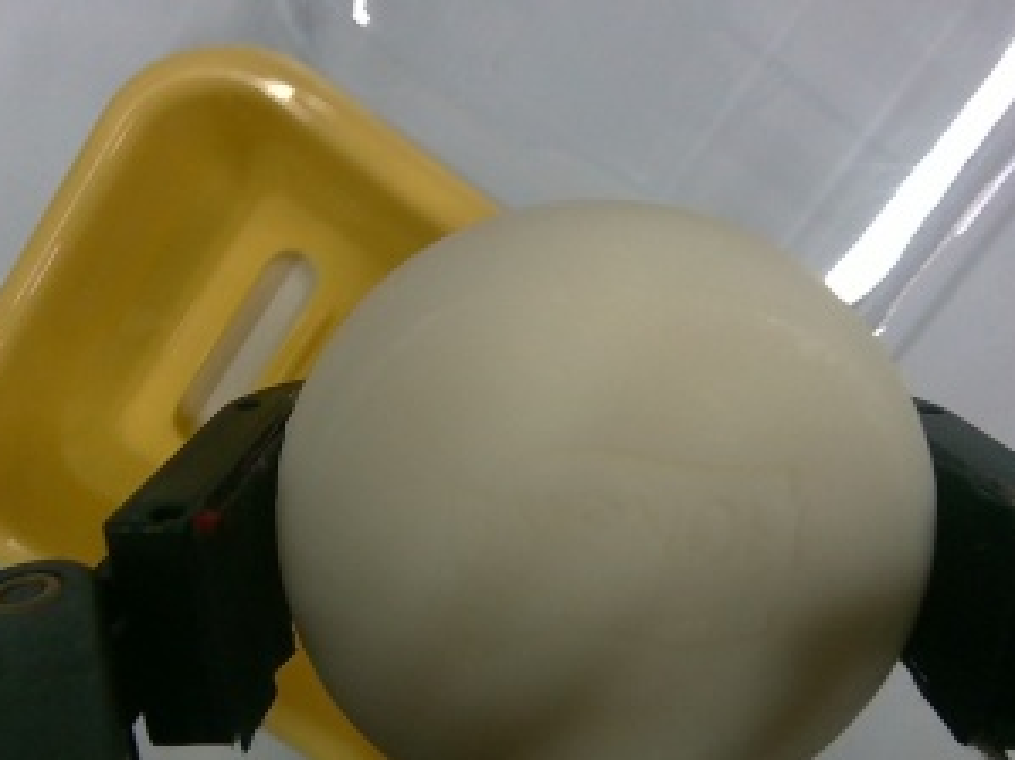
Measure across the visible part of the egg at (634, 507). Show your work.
Real size ≈ 6.7 cm
Edges: (280, 507), (931, 507)
Size in pixels = 931 − 280 = 651 px
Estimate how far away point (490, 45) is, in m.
0.140
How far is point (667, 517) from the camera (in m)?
0.068
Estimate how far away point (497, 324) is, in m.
0.068
